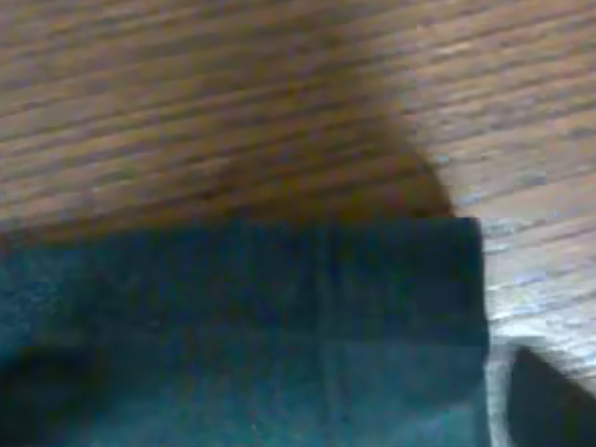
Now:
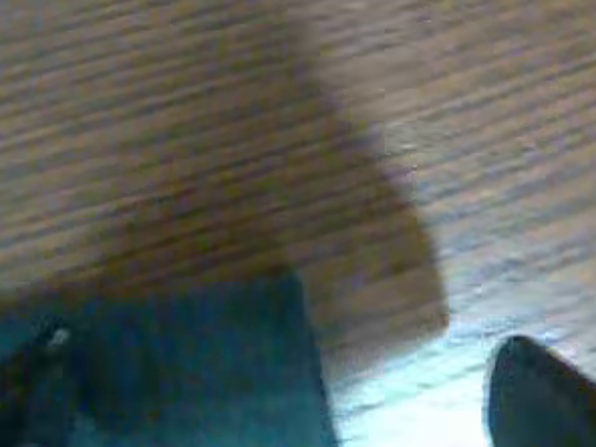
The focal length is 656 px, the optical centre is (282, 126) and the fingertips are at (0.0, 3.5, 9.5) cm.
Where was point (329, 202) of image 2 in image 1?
[466, 106]
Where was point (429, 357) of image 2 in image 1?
[559, 275]
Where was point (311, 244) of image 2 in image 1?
[443, 149]
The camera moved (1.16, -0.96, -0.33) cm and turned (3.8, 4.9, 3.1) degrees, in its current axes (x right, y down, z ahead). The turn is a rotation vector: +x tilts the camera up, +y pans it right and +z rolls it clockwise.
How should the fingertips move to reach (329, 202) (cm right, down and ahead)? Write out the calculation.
Same point in image 1: (466, 106)
Lens distortion: small
Corrected for the turn = (466, 106) rotated by (-3.8, -4.9, -3.1) degrees = (407, 141)
Parallax in x = 407 − 329 = 78 px
Pixels from centre = 407 − 282 = 125 px
Depth = (focal length × move right − pixels from centre × move ahead) ÷ parallax = (656 × 1.16 − 125 × (-0.33)) ÷ 78 = (760.96 − (-41.25)) ÷ 78 = 802.21 ÷ 78 = 10.3 cm
Right of the camera = (x − centre x) × depth ÷ focal length = (329 − 282) × 10.3 ÷ 656 = 0.7 cm
Down from the camera = (y − centre y) × depth ÷ focal length = (202 − 126) × 10.3 ÷ 656 = 1.2 cm
From the fingertips = (right, down, depth) − fingertips = (0.7, 1.2, 10.3) − (0.0, 3.5, 9.5) = (0.7, -2.3, 0.8) cm
Between the fingers? no
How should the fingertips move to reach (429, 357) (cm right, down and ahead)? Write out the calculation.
Same point in image 1: (559, 275)
Lens distortion: small
Corrected for the turn = (559, 275) rotated by (-3.8, -4.9, -3.1) degrees = (508, 302)
Parallax in x = 508 − 429 = 79 px
Pixels from centre = 508 − 282 = 226 px
Depth = (focal length × move right − pixels from centre × move ahead) ÷ parallax = (656 × 1.16 − 226 × (-0.33)) ÷ 79 = (760.96 − (-74.58)) ÷ 79 = 835.54 ÷ 79 = 10.6 cm
Right of the camera = (x − centre x) × depth ÷ focal length = (429 − 282) × 10.6 ÷ 656 = 2.4 cm
Down from the camera = (y − centre y) × depth ÷ focal length = (357 − 126) × 10.6 ÷ 656 = 3.7 cm
From the fingertips = (right, down, depth) − fingertips = (2.4, 3.7, 10.6) − (0.0, 3.5, 9.5) = (2.4, 0.2, 1.1) cm
Between the fingers? maybe
